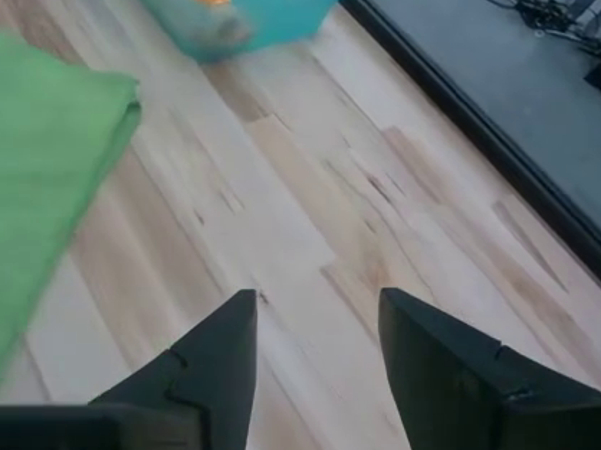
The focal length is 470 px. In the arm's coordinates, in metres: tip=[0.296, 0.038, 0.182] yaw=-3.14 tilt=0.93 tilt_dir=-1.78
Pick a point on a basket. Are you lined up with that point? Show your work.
Basket: at (286, 16)
Where the gripper would land if lowered straight down: (195, 427)
Error right in the image ≈ 0.057 m
Error up in the image ≈ 0.388 m
Image right, in the arm's axes = (cos(yaw), sin(yaw)) = (cos(-3.14), sin(-3.14)) = (-1.000, -0.002)
Image up, in the arm's axes = (-sin(yaw), cos(yaw)) = (0.002, -1.000)
Move = error right * image right + error up * image up = 0.057 * (-1.000, -0.002) + 0.388 * (0.002, -1.000) = (-0.056, -0.388) m
New position = tip + move = (0.296, 0.038) + (-0.056, -0.388) = (0.240, -0.350) m
Distance to move = sqrt((-0.056)^2 + (-0.388)^2) = 0.392 m
Lined up (within 0.02 m)? 0.392 >= 0.02, so no
